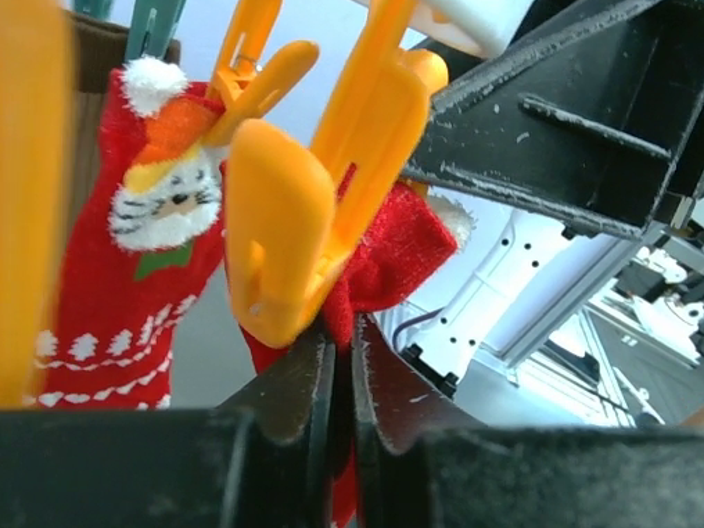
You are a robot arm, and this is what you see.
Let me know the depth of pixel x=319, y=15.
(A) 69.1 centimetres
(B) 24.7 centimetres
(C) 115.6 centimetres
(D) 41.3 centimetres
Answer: (A) 69.1 centimetres
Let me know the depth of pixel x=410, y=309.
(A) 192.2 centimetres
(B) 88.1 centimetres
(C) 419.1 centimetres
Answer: (B) 88.1 centimetres
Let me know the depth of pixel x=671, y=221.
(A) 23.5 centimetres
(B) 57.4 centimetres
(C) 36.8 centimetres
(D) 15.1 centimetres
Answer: (D) 15.1 centimetres
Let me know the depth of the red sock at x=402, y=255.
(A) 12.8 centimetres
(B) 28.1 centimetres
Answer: (A) 12.8 centimetres
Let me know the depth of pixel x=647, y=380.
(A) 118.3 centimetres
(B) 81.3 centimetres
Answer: (A) 118.3 centimetres
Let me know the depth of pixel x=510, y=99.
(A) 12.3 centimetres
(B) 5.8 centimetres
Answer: (A) 12.3 centimetres
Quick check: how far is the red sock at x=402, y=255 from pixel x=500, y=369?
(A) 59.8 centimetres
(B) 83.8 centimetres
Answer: (B) 83.8 centimetres
